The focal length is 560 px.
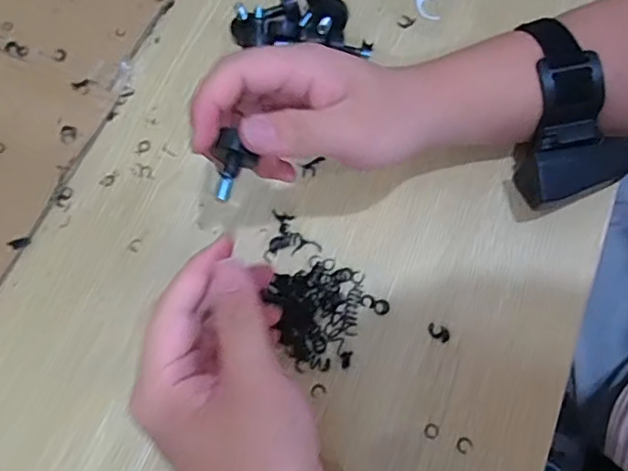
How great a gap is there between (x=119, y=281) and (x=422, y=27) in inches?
11.03

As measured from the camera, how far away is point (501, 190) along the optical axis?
35.9 centimetres

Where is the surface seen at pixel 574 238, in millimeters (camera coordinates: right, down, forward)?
(164, 2, 341)

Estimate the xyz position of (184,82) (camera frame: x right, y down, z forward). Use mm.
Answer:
(-96, -115, 425)

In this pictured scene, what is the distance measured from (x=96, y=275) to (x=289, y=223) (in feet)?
0.426

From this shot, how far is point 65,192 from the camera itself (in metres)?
0.407

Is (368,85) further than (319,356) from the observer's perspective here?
No

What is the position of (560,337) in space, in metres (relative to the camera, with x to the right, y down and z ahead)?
(0.144, 0.060, 0.321)

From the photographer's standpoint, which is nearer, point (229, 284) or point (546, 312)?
point (229, 284)

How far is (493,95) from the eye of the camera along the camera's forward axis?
30.7cm

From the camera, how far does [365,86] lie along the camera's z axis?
278 mm

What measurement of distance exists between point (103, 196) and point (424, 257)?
0.225 m

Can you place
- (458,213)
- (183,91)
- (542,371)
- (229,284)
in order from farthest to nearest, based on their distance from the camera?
(183,91), (458,213), (542,371), (229,284)

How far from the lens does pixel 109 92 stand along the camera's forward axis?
426mm

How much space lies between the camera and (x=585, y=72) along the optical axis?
0.986 feet

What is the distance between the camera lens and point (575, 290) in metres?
0.328

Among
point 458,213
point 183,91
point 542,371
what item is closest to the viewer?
point 542,371

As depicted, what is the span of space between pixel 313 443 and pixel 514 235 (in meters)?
0.184

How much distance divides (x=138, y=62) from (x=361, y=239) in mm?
223

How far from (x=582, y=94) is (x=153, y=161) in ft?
0.936

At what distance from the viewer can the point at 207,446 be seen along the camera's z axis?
244 mm

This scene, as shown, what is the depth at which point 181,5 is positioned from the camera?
0.448 m

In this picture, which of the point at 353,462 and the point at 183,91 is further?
the point at 183,91
